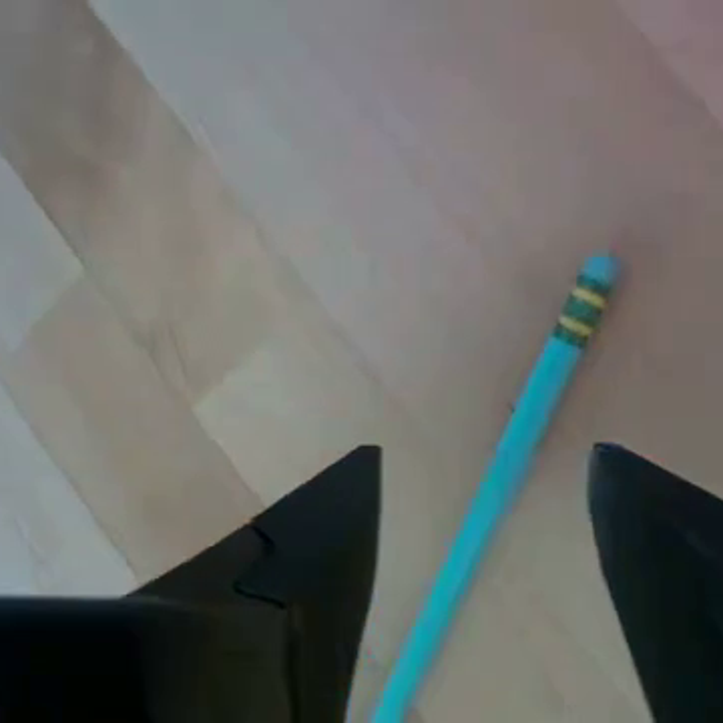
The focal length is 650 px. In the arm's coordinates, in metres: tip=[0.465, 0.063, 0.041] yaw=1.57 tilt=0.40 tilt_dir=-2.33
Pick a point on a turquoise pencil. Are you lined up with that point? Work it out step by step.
Turquoise pencil: pixel (507, 452)
Going straight down, the gripper lands at: (520, 438)
Gap right in the picture ≈ -0.003 m
Gap up in the picture ≈ -0.004 m
Picture right, in the arm's axes = (cos(yaw), sin(yaw)) = (cos(1.57), sin(1.57)) = (0.001, 1.000)
Picture up, in the arm's axes = (-sin(yaw), cos(yaw)) = (-1.000, 0.001)
Move = gap right · picture right + gap up · picture up = -0.003 · (0.001, 1.000) + (-0.004) · (-1.000, 0.001) = (0.004, -0.003) m
New position = tip + move = (0.465, 0.063) + (0.004, -0.003) = (0.469, 0.060) m
Length of the move = √(0.004² + (-0.003)²) = 0.005 m
Lined up (within 0.02 m)? 0.005 < 0.02, so yes
